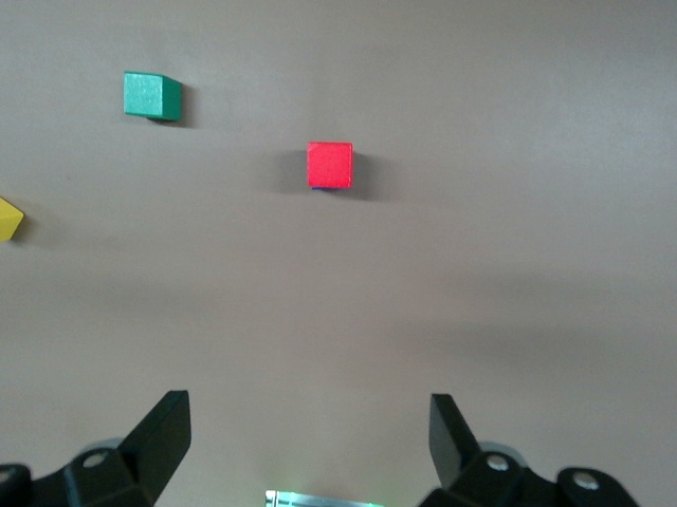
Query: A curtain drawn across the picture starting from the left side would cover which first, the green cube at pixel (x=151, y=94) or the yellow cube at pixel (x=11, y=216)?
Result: the yellow cube
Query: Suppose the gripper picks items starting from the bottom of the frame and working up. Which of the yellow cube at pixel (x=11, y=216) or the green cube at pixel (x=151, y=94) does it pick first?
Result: the yellow cube
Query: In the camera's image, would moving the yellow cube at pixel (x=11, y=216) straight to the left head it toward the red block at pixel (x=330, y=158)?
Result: no
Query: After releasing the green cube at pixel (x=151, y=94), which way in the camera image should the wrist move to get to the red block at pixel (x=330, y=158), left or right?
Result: right
